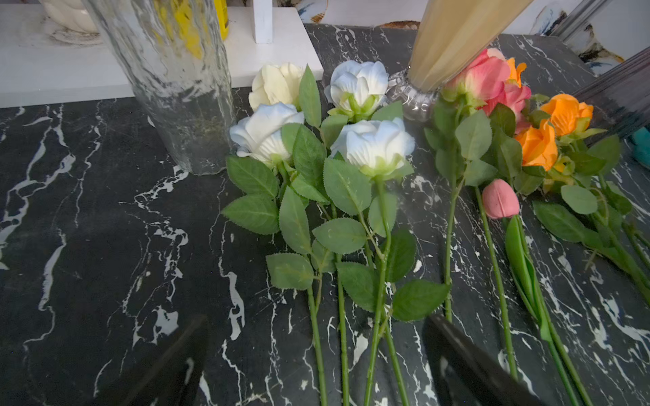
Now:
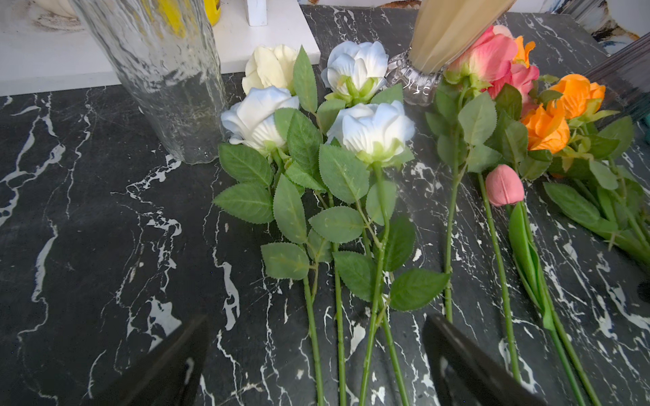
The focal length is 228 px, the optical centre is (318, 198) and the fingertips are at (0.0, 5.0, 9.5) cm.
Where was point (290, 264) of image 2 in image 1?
[295, 274]
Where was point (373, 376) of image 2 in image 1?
[375, 386]
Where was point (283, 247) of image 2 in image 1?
[289, 257]
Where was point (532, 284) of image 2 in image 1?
[529, 295]
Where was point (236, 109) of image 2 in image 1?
[244, 123]
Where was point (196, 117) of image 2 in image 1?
[207, 131]
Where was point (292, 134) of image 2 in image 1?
[298, 148]
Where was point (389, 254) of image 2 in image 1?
[391, 265]
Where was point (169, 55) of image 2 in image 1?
[185, 74]
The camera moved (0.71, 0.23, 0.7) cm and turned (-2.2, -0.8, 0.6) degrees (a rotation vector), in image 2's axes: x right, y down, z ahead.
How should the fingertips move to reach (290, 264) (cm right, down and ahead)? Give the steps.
In image 1: (295, 274)
Lens distortion: small
Without the rotation = (295, 274) rotated by (2.2, 0.8, -0.6) degrees = (299, 265)
Parallax in x = 299 - 290 = 9 px, too small to triangulate
Depth ≈ 20.2 cm
Right of the camera ≈ -2.5 cm
Down from the camera ≈ 5.5 cm
From the fingertips = (right, down, depth) - fingertips = (-2.5, 5.5, 20.2) - (0.0, 5.0, 9.5) = (-2.5, 0.5, 10.7) cm
Between the fingers? no
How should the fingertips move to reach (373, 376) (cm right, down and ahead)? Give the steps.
In image 1: (375, 386)
Lens distortion: small
Without the rotation = (375, 386) rotated by (2.2, 0.8, -0.6) degrees = (378, 372)
Parallax in x = 378 - 373 = 5 px, too small to triangulate
Depth ≈ 19.2 cm
Right of the camera ≈ 4.7 cm
Down from the camera ≈ 14.1 cm
From the fingertips = (right, down, depth) - fingertips = (4.7, 14.1, 19.2) - (0.0, 5.0, 9.5) = (4.7, 9.1, 9.7) cm
Between the fingers? no
